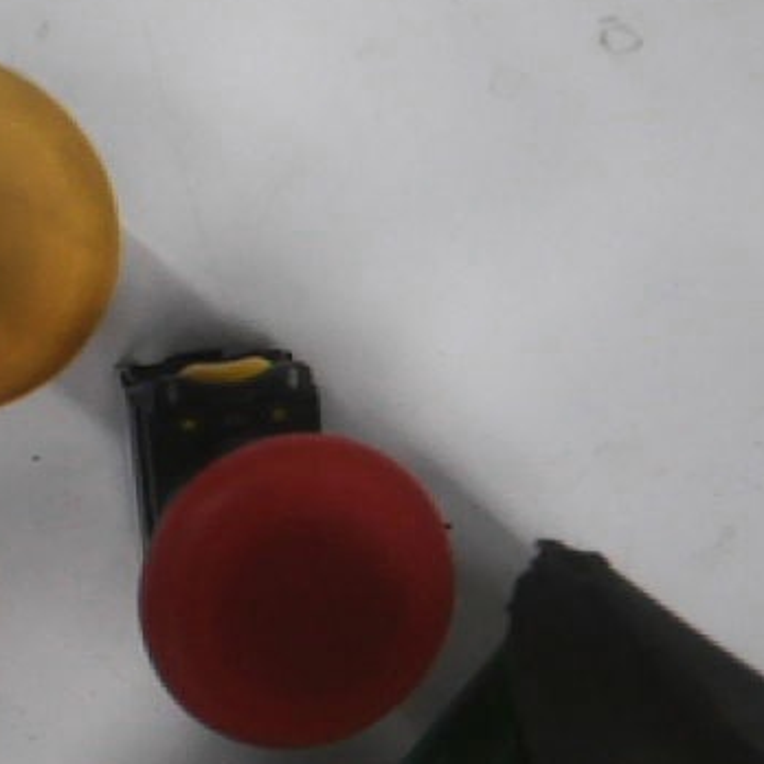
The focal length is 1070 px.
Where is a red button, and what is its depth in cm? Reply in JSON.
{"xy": [297, 567], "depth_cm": 12.7}
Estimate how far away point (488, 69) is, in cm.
20.0
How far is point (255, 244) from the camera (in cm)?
19.6
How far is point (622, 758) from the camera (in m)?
0.096
